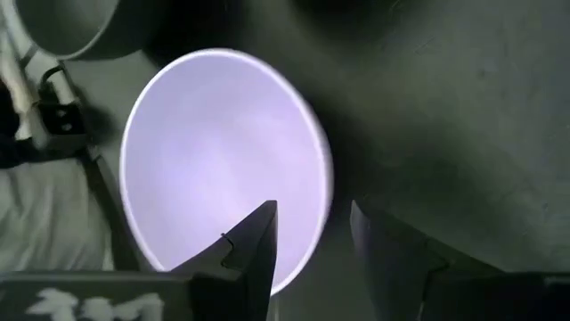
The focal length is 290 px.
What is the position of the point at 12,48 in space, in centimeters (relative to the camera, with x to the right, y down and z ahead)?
(-39.6, -16.4, 41.4)

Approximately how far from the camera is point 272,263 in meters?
0.09

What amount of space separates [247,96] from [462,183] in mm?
147

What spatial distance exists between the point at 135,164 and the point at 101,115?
181mm

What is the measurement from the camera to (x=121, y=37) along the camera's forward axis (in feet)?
0.70

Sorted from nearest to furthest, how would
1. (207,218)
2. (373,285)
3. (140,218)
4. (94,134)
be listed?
(373,285) → (140,218) → (207,218) → (94,134)

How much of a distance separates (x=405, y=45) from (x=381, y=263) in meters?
0.15

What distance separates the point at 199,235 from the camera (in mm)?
221

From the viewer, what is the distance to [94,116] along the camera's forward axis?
1.125ft

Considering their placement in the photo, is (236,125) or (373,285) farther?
(236,125)

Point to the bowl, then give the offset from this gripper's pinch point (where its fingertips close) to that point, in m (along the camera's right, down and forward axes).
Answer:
(223, 169), offset (-0.061, -0.012, 0.126)

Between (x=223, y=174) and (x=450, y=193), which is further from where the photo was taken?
(x=223, y=174)

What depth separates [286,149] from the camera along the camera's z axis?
0.715ft

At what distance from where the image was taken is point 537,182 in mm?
158

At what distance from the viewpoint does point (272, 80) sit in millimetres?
149

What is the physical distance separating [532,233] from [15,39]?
0.62m

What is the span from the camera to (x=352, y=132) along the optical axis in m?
0.20

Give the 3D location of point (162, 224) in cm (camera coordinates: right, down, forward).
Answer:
(-9.2, 4.6, 21.2)
